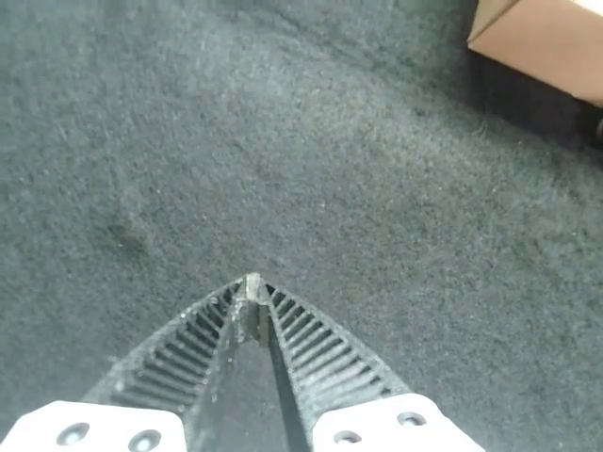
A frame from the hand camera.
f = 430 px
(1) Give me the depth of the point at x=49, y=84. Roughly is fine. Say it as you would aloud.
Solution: fourteen centimetres
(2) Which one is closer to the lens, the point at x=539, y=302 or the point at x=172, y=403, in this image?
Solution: the point at x=172, y=403
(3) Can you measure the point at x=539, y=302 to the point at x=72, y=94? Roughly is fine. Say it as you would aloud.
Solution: eighteen centimetres
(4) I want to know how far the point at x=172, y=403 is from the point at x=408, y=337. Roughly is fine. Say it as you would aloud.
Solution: nine centimetres
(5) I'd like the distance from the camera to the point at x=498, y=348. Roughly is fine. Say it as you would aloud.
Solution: fifteen centimetres
